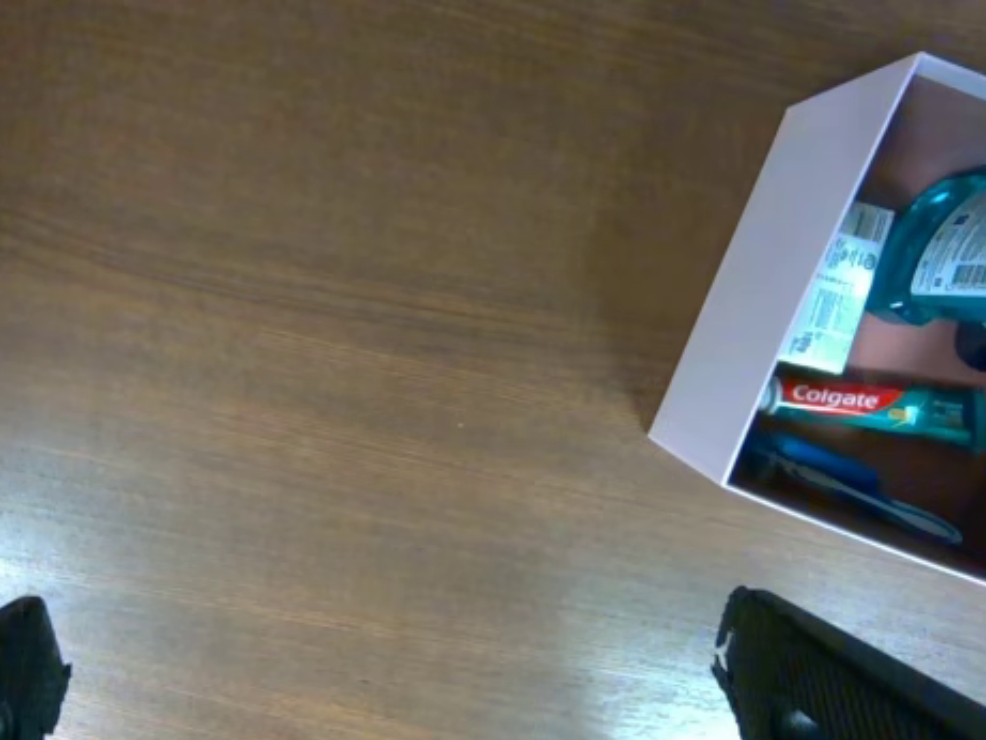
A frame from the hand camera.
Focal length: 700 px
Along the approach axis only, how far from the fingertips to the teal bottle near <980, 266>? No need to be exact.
Around 0.22 m forward.
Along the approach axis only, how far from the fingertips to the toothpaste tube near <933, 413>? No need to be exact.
Around 0.26 m forward.
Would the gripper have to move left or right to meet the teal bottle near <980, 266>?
From what I can see, right.
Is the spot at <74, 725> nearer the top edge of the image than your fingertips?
No.
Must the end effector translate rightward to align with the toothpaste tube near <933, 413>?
yes
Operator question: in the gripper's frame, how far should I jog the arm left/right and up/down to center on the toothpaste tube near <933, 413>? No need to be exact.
Move the gripper 0.29 m right and 0.11 m down.
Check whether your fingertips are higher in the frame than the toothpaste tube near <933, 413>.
No.
